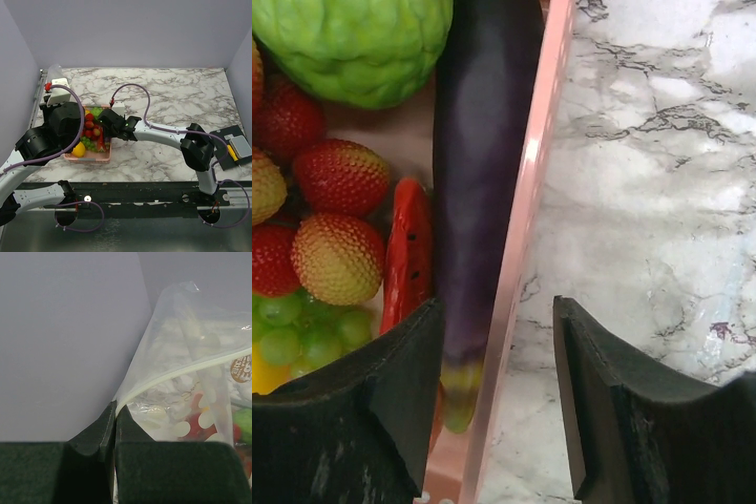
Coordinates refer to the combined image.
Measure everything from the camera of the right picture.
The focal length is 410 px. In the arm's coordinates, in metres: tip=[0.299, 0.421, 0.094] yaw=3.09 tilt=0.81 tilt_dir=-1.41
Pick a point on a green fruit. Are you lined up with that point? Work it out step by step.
Green fruit: at (347, 41)
Spot straight below the gripper: (500, 308)
Gap right in the picture: about -0.042 m
Gap up in the picture: about 0.089 m
Picture right, in the arm's axes = (cos(yaw), sin(yaw)) = (cos(3.09), sin(3.09)) = (-0.999, 0.052)
Picture up, in the arm's axes = (-sin(yaw), cos(yaw)) = (-0.052, -0.999)
Move = gap right * picture right + gap up * picture up = -0.042 * (-0.999, 0.052) + 0.089 * (-0.052, -0.999) = (0.037, -0.091) m
New position = tip + move = (0.299, 0.421) + (0.037, -0.091) = (0.336, 0.330) m
Distance to move = sqrt(0.037^2 + (-0.091)^2) = 0.098 m
Lined up (within 0.02 m)? 0.098 >= 0.02, so no
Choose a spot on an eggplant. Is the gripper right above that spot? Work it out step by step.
Eggplant: at (477, 158)
Spot straight below the gripper: (500, 308)
Gap right in the picture: about -0.015 m
Gap up in the picture: about 0.057 m
Picture right, in the arm's axes = (cos(yaw), sin(yaw)) = (cos(3.09), sin(3.09)) = (-0.999, 0.052)
Picture up, in the arm's axes = (-sin(yaw), cos(yaw)) = (-0.052, -0.999)
Move = gap right * picture right + gap up * picture up = -0.015 * (-0.999, 0.052) + 0.057 * (-0.052, -0.999) = (0.012, -0.058) m
New position = tip + move = (0.299, 0.421) + (0.012, -0.058) = (0.311, 0.363) m
Distance to move = sqrt(0.012^2 + (-0.058)^2) = 0.059 m
Lined up (within 0.02 m)? 0.059 >= 0.02, so no
